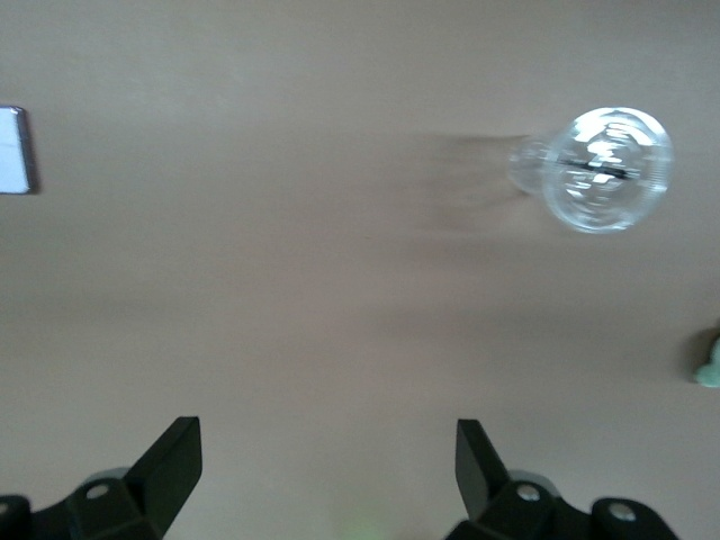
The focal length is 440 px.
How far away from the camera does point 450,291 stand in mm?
517

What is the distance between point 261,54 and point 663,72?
1.376 feet

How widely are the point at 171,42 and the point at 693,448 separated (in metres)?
0.818

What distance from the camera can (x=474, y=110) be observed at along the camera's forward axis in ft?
1.507

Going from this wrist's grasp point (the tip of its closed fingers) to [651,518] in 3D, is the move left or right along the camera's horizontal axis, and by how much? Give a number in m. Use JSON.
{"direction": "right", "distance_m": 0.074}

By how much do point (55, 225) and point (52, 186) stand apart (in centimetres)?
4.3

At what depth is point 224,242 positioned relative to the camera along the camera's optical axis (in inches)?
19.32

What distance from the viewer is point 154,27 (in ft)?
1.403

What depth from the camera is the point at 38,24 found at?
0.424 metres

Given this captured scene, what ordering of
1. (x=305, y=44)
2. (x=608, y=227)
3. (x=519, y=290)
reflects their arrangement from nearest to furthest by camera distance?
(x=608, y=227) < (x=305, y=44) < (x=519, y=290)

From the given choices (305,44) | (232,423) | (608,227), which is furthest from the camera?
(232,423)

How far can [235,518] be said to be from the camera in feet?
1.979

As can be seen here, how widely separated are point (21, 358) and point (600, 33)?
2.455ft

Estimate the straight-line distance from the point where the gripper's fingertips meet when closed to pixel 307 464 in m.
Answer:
0.465

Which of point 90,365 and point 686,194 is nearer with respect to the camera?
point 686,194

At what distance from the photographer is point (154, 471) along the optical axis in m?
0.116

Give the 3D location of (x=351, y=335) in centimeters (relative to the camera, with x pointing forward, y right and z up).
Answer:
(52.9, -1.4, -7.8)

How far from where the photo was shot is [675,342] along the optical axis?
54.7 centimetres

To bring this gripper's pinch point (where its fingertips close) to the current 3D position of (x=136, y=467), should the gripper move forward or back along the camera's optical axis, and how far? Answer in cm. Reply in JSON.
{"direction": "back", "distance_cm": 4.7}

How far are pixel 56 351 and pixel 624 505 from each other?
23.85 inches

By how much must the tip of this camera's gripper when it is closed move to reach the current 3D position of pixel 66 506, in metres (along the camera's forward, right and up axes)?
(-0.061, -0.060, 0.004)

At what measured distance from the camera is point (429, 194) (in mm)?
483

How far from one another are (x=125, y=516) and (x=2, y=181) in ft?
1.632

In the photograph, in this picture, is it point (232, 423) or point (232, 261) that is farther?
point (232, 423)

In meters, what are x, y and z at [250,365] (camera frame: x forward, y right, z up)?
(0.535, -0.139, -0.115)

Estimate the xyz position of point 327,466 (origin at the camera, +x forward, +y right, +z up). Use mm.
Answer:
(583, -47, -261)
